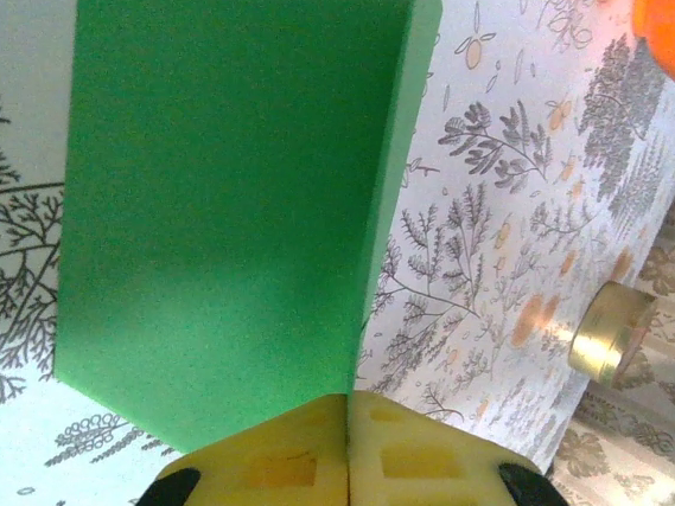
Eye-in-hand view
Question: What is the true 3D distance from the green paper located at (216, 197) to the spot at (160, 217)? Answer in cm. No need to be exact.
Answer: 1 cm

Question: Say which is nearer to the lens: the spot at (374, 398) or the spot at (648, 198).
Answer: the spot at (374, 398)

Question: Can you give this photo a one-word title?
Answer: Botanical

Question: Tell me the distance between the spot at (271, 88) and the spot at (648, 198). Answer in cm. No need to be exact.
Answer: 47 cm

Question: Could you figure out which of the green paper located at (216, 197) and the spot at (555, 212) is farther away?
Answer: the spot at (555, 212)

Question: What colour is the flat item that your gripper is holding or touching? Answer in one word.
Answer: Green

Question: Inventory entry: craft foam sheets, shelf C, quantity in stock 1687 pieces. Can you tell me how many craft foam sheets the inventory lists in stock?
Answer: The inventory lists 1687 pieces in stock.

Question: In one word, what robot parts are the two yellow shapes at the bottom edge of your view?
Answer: Fingers

